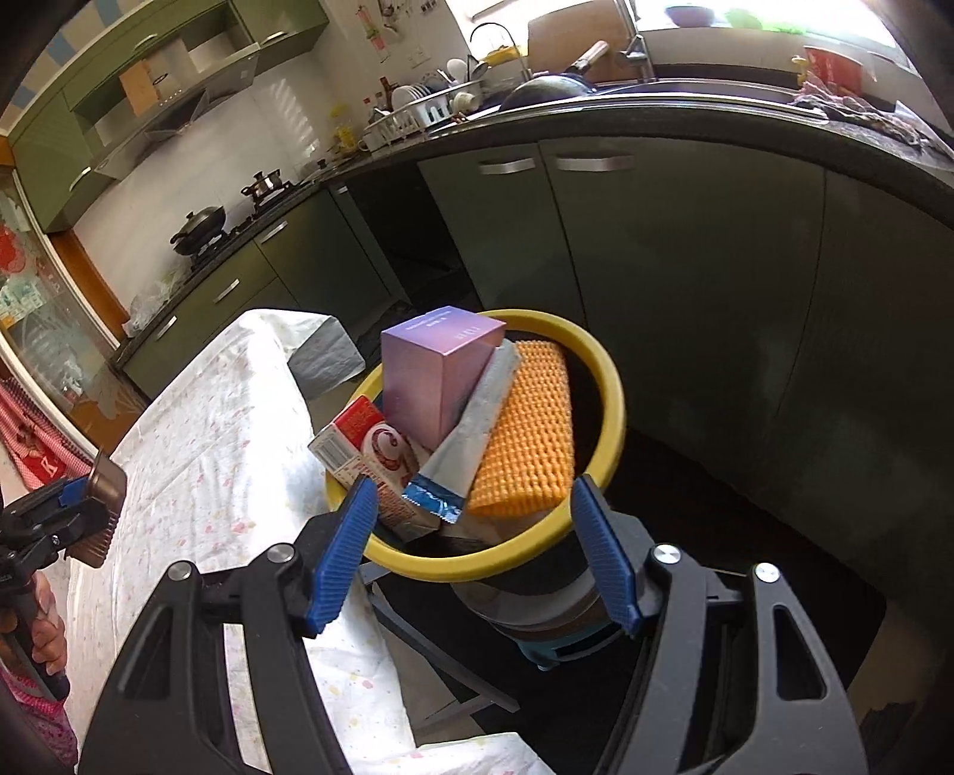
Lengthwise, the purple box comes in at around 10.1 centimeters.
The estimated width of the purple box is 7.0 centimeters.
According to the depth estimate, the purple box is 22.2 centimeters from the camera.
